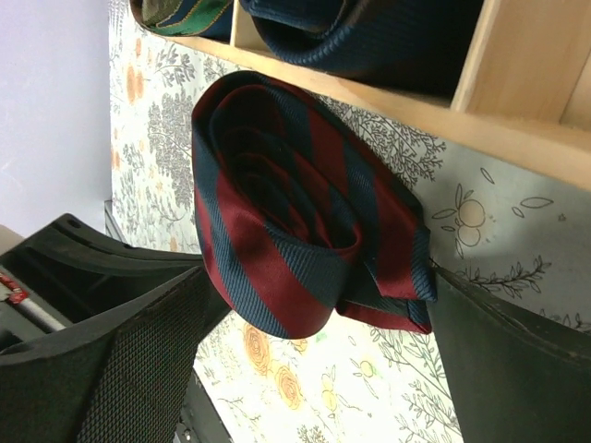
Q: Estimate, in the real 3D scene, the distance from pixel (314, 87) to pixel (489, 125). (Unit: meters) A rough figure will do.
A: 0.06 m
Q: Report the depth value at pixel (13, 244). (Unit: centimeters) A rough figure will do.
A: 22 cm
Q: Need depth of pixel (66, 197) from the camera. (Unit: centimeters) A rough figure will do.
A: 66 cm
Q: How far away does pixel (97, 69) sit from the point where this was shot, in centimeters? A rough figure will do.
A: 61 cm
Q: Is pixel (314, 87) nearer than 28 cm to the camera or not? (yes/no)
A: yes
